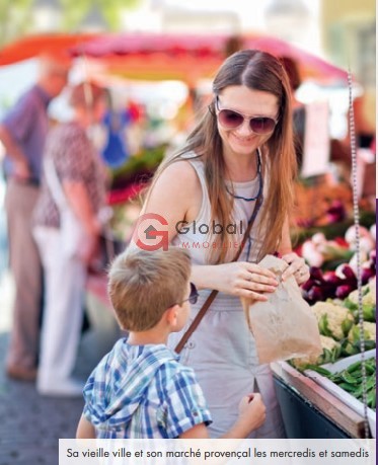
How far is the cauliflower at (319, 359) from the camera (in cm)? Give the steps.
Opposite edges: (299, 369), (334, 339)
True size ≈ 12.8 cm
Apparent size = √((334 - 299)² + (369 - 339)²) = 46 px
Focal length ≈ 920 px
Depth = focal length · true size / apparent size = 920 · 12.8 / 46 = 256.0 cm
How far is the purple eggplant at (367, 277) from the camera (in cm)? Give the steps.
Opposite edges: (363, 267), (363, 285)
True size ≈ 6.1 cm
Apparent size = 285 - 267 = 18 px
Depth = focal length · true size / apparent size = 920 · 6.1 / 18 = 311.8 cm
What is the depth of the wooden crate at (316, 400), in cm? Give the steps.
Opposite edges: (272, 363), (363, 434)
True size ≈ 29.8 cm
Apparent size = √((363 - 272)² + (434 - 363)²) = 115 px
Depth = focal length · true size / apparent size = 920 · 29.8 / 115 = 238.4 cm
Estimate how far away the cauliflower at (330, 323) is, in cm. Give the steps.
Opposite edges: (316, 320), (354, 320)
True size ≈ 10.9 cm
Apparent size = 354 - 316 = 38 px
Depth = focal length · true size / apparent size = 920 · 10.9 / 38 = 263.9 cm
